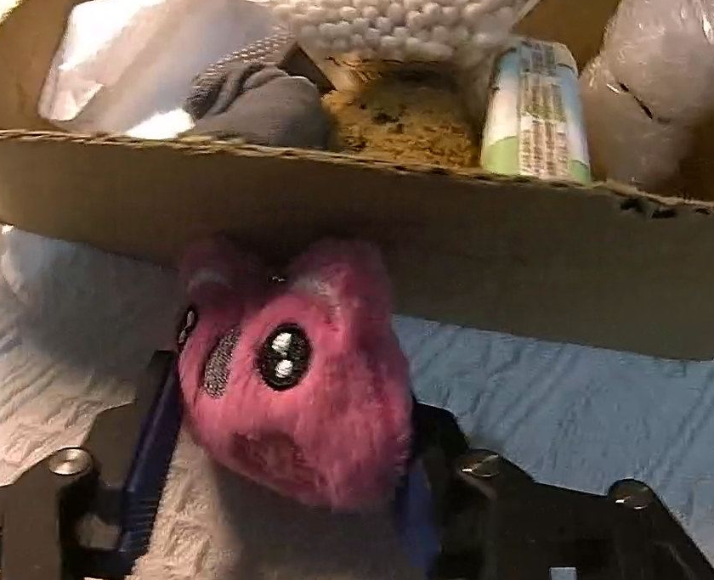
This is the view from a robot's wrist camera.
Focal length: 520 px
How far would I have to move to get from the spot at (599,479) to the spot at (318,290) in a straight line?
A) 147 millimeters
B) 87 millimeters
B

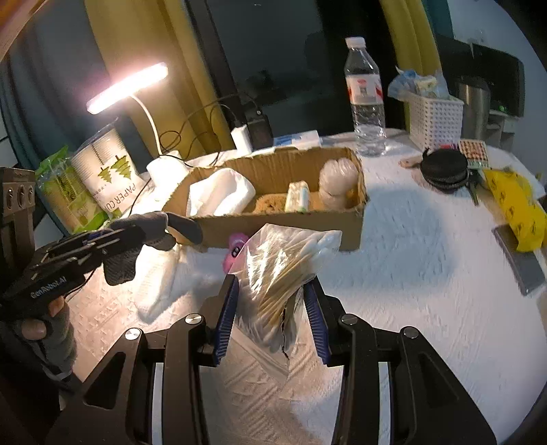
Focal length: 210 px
How far would I have to move to get from the spot at (218,236) to the spot at (413,203) in a straight line?
A) 112 millimeters
B) 265 millimeters
C) 172 millimeters
B

